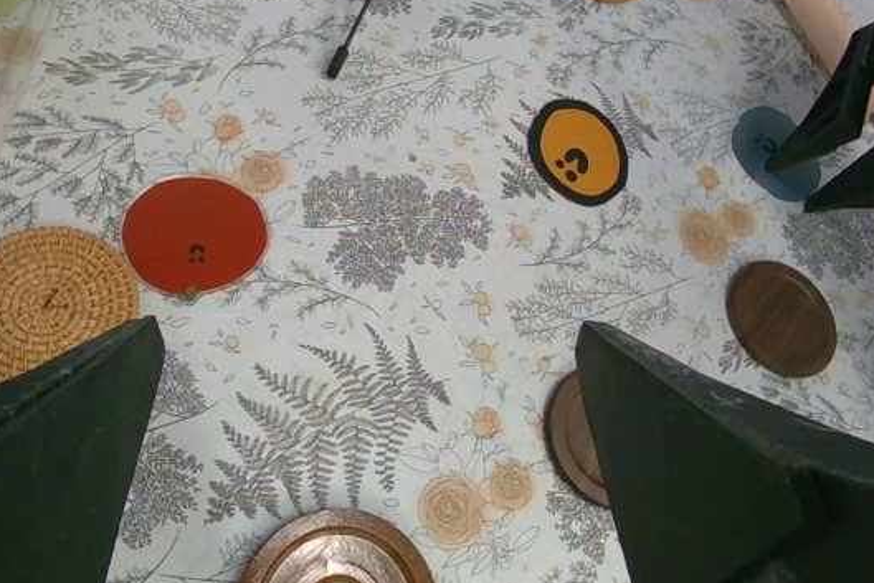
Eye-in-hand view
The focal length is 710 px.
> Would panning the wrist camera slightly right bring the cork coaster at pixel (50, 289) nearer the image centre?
no
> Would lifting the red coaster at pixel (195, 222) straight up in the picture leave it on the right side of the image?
no
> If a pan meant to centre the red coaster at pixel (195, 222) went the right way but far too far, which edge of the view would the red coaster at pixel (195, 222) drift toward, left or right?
right
